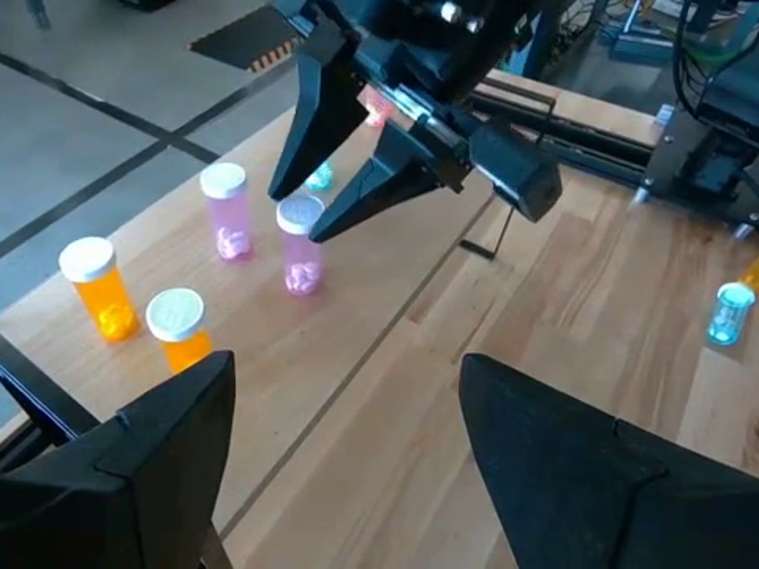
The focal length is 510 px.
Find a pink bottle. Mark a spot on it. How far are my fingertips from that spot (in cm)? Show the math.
Where the fingertips would meet: pixel (359, 378), depth ≈ 11.0 cm
Pink bottle: pixel (222, 179), depth ≈ 30.0 cm
Forward = object depth - fingertip depth = 30.0 - 11.0 = 19.0 cm
Right of the fingertips ≈ -6.3 cm
Down from the fingertips ≈ -8.3 cm
Distance = √(forward² + right² + down²) = √(19.0² + (-6.3)² + (-8.3)²) = 21.7 cm
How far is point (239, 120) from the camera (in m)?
2.29
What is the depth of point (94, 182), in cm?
200.9
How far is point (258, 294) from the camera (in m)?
0.32
